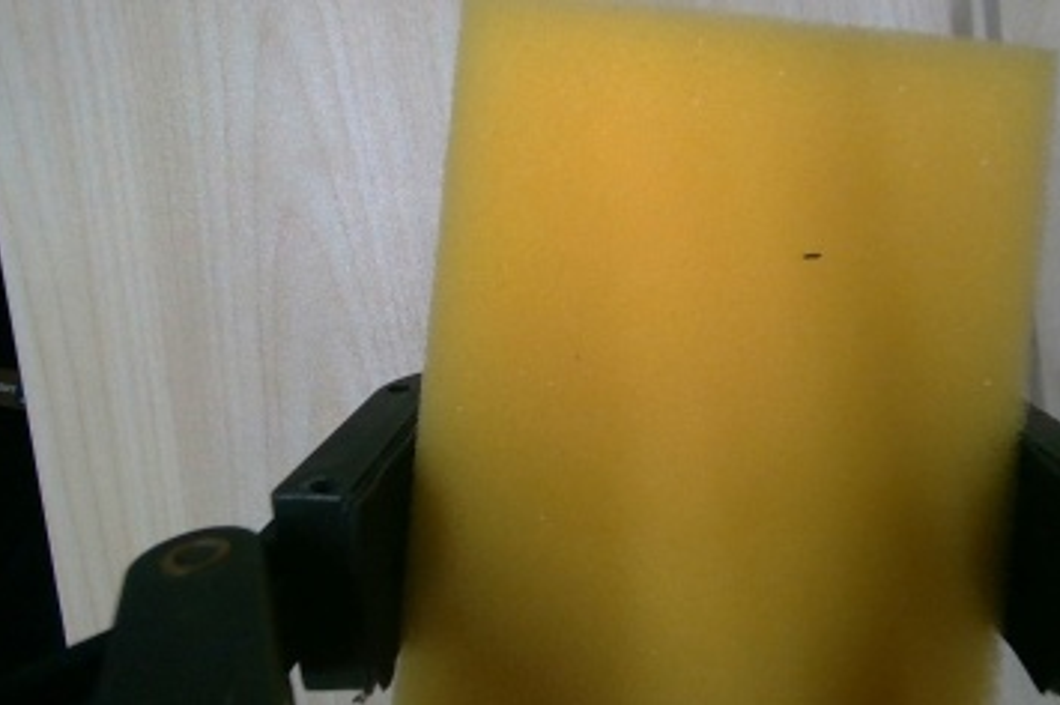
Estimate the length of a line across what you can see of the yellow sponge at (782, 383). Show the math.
Real size ≈ 6.3 cm
Endpoints: (431, 353), (1023, 405)
Size in the image = sqrt((1023 - 431)^2 + (405 - 353)^2) = 594 px
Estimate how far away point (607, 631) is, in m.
0.06
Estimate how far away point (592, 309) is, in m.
0.06
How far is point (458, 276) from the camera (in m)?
0.07
